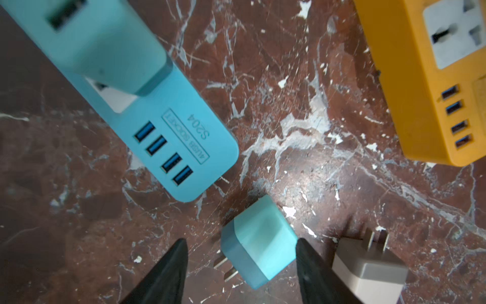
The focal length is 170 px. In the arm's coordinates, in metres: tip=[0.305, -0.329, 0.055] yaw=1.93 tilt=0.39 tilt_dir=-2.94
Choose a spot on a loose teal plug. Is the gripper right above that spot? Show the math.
Loose teal plug: pixel (259, 242)
Spot straight below the gripper: (240, 226)
Gap right in the image ≈ 0.012 m
Gap up in the image ≈ -0.010 m
Image right, in the arm's axes = (cos(yaw), sin(yaw)) = (cos(1.93), sin(1.93)) = (-0.352, 0.936)
Image up, in the arm's axes = (-sin(yaw), cos(yaw)) = (-0.936, -0.352)
Move = gap right × image right + gap up × image up = 0.012 × (-0.352, 0.936) + (-0.010) × (-0.936, -0.352) = (0.005, 0.015) m
Goal = tip + move = (0.305, -0.329) + (0.005, 0.015) = (0.310, -0.314) m
Length of the move = √(0.005² + 0.015²) = 0.016 m
Lined up (within 0.02 m)? 0.016 < 0.02, so yes
